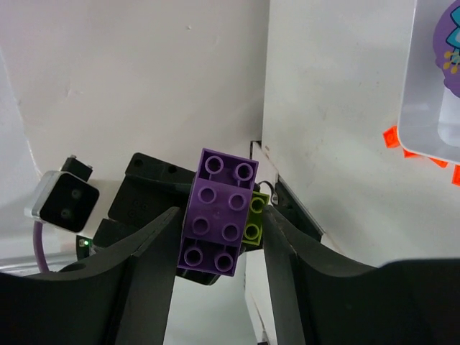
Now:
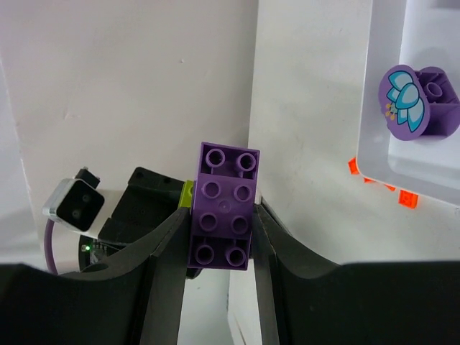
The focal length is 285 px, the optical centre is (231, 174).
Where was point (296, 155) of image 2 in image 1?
[318, 128]
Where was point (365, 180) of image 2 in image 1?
[406, 154]
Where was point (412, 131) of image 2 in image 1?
out of view
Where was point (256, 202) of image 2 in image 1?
[273, 180]
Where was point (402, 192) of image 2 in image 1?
[457, 168]
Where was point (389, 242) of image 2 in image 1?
[435, 230]
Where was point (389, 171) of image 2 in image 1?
[440, 143]
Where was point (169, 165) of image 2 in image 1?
[180, 143]
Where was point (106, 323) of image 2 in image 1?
on the gripper
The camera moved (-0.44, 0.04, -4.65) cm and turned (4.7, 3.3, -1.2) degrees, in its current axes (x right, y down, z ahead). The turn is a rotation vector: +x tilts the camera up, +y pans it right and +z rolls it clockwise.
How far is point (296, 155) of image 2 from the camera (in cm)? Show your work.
Match in image 1: (318, 128)
Lens distortion: small
With the camera's turn undone = (318, 128) rotated by (-4.7, -3.3, 1.2) degrees = (300, 154)
Parallax in x = 300 − 296 = 4 px, too small to triangulate
Depth ≈ 47.8 cm
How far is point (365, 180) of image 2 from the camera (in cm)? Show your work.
Match in image 1: (406, 154)
Lens distortion: small
With the camera's turn undone = (406, 154) rotated by (-4.7, -3.3, 1.2) degrees = (384, 181)
Parallax in x = 384 − 365 = 19 px
Pixels from centre = 384 − 231 = 153 px
Depth = (focal length × move right − pixels from centre × move ahead) / parallax = (285 × (-0.44) − 153 × (-4.65)) / 19 = (-125.4 − (-711.45)) / 19 = 586.05 / 19 = 30.8 cm
